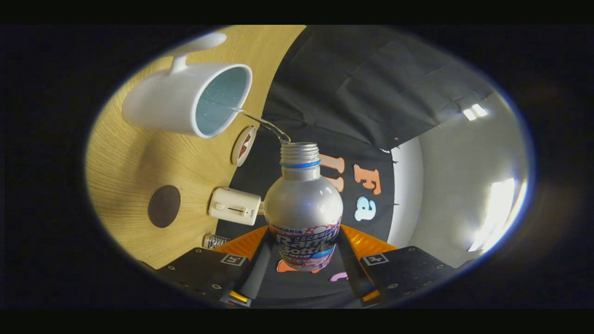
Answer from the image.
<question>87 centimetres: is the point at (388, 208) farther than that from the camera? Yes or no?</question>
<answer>yes</answer>
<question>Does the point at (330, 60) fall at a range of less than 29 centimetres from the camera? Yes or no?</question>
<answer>no</answer>
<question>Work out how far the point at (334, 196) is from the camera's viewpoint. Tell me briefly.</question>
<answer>About 11.4 centimetres from the camera.</answer>
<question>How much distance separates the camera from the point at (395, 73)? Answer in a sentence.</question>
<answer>The camera is 51.6 centimetres from the point at (395, 73).</answer>
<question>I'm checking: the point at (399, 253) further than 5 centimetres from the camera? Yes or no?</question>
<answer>yes</answer>
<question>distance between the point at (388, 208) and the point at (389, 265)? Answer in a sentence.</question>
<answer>I get 128.3 centimetres.</answer>
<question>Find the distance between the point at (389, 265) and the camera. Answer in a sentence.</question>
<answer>That's 6.2 centimetres.</answer>
